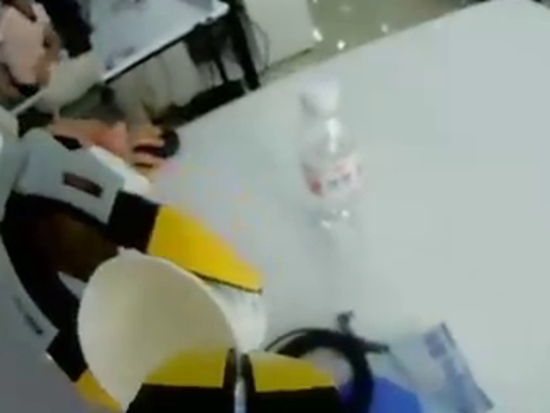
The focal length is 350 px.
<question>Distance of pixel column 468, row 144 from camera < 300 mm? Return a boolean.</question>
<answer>False</answer>
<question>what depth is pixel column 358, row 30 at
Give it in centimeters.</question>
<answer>It's roughly 229.4 cm from the lens.</answer>
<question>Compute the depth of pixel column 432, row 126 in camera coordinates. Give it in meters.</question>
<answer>0.477 m or so.</answer>
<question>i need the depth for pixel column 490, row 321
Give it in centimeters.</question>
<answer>Pixel column 490, row 321 sits about 29.6 cm away.</answer>
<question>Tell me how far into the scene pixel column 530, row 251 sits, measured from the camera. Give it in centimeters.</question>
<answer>32.7 cm or so.</answer>
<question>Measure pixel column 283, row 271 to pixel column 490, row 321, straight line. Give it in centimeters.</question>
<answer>About 23.3 cm apart.</answer>
